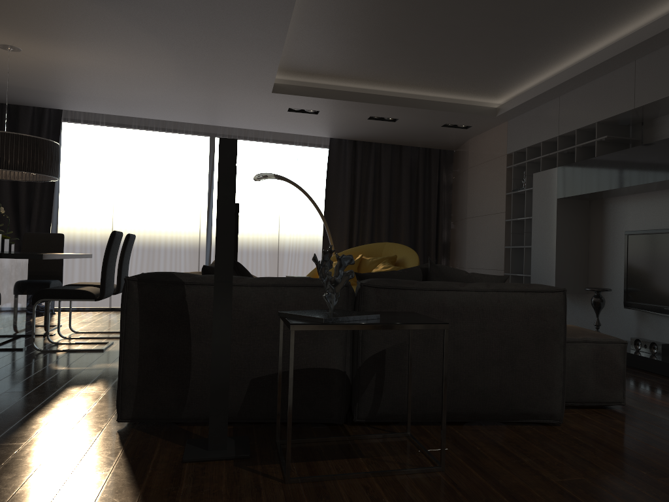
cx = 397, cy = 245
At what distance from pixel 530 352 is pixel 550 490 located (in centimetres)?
84

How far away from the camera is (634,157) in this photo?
4.72m

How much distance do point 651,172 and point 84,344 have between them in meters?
4.86

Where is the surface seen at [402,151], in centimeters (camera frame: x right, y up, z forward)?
(7, 142, 874)

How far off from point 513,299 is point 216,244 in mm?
1418

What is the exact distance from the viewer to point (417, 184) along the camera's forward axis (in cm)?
888

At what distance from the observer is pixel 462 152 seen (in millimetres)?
8400

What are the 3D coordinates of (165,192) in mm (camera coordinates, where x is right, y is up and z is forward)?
(-3159, 718, 7825)

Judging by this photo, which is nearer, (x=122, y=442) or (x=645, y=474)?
(x=645, y=474)

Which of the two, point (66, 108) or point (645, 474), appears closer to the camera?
point (645, 474)

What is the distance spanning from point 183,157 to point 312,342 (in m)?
6.11

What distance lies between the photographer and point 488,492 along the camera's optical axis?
1996 millimetres

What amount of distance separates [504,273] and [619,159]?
2.32 m

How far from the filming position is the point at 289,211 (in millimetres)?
8471

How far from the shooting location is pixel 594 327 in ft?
19.0

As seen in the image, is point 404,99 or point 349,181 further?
point 349,181

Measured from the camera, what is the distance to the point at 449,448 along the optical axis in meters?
2.46

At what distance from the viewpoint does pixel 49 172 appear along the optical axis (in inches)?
192

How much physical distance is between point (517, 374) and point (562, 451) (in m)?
0.43

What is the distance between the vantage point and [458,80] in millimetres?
6037

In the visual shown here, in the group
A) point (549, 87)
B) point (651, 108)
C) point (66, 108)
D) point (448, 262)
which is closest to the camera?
point (651, 108)

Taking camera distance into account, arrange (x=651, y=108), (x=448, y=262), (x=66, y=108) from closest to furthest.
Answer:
(x=651, y=108) < (x=66, y=108) < (x=448, y=262)

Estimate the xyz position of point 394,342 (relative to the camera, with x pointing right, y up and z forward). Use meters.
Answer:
(-0.02, -0.46, 2.71)
